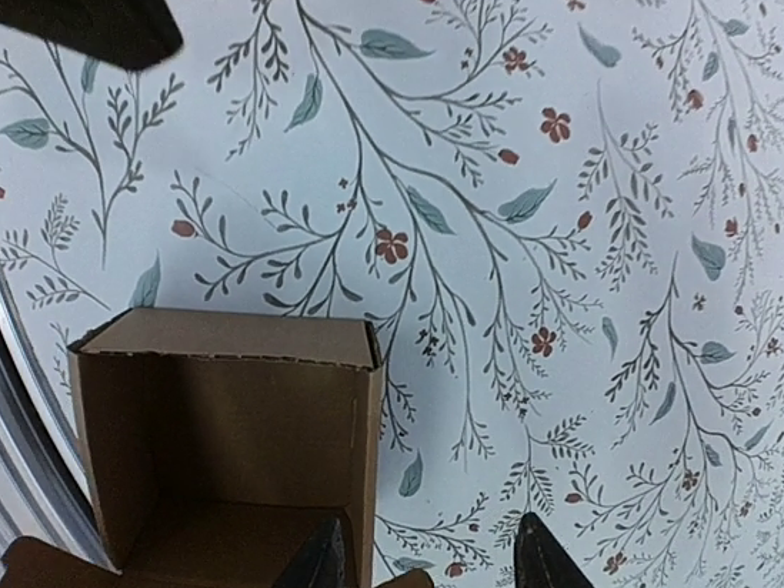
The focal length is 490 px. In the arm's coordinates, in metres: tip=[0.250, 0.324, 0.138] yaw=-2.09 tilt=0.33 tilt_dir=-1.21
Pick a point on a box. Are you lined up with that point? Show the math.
Box: at (227, 426)
Going straight down, the gripper lands at: (383, 413)
Gap right in the image ≈ -0.067 m
Gap up in the image ≈ -0.032 m
Image right, in the arm's axes = (cos(yaw), sin(yaw)) = (cos(-2.09), sin(-2.09)) = (-0.496, -0.868)
Image up, in the arm's axes = (-sin(yaw), cos(yaw)) = (0.868, -0.496)
Move = gap right × image right + gap up × image up = -0.067 × (-0.496, -0.868) + (-0.032) × (0.868, -0.496) = (0.005, 0.074) m
Target = tip + move = (0.250, 0.324) + (0.005, 0.074) = (0.255, 0.398) m
Distance to move = √(0.005² + 0.074²) = 0.074 m
Lined up (within 0.02 m)? 0.074 ≥ 0.02, so no
